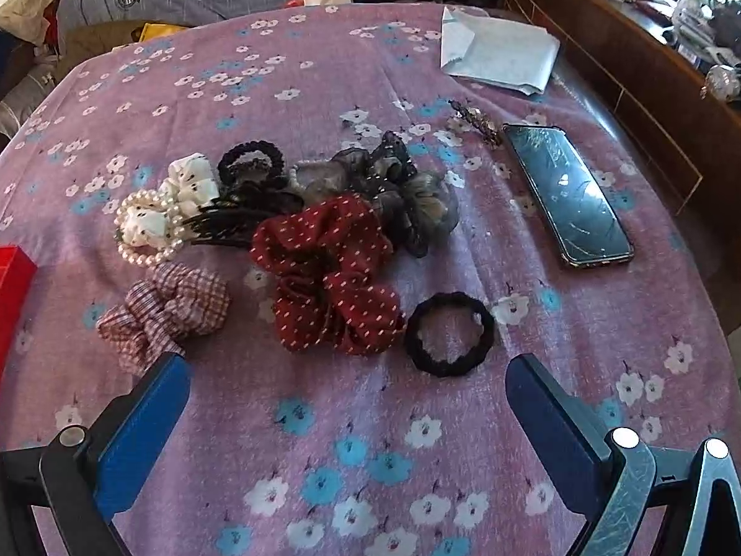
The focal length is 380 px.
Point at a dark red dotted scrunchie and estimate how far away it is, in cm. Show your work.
Location: (325, 251)
Edges: (308, 208), (355, 353)
Size in the image = √((355 − 308)² + (353 − 208)²) = 152 px
Real size ≈ 8.6 cm
Depth = focal length × real size / size in the image = 380 × 8.6 / 152 = 21.5 cm
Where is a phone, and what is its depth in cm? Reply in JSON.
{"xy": [587, 229], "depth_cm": 25.6}
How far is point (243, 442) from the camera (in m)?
0.192
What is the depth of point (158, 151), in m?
0.360
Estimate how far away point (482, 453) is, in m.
0.180
